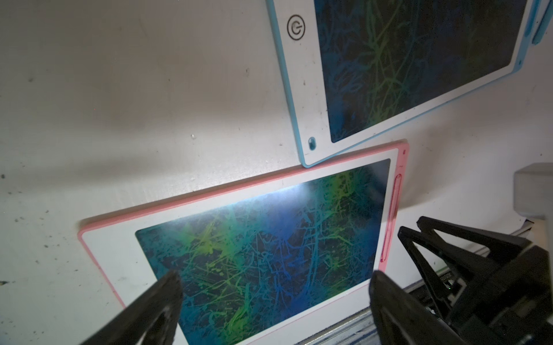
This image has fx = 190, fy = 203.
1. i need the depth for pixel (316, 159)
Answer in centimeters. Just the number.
17.0
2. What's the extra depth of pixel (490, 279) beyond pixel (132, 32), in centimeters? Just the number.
4.5
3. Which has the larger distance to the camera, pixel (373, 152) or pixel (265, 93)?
pixel (373, 152)
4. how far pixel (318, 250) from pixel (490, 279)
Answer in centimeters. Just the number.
13.5
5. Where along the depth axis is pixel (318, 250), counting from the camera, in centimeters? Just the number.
21.3
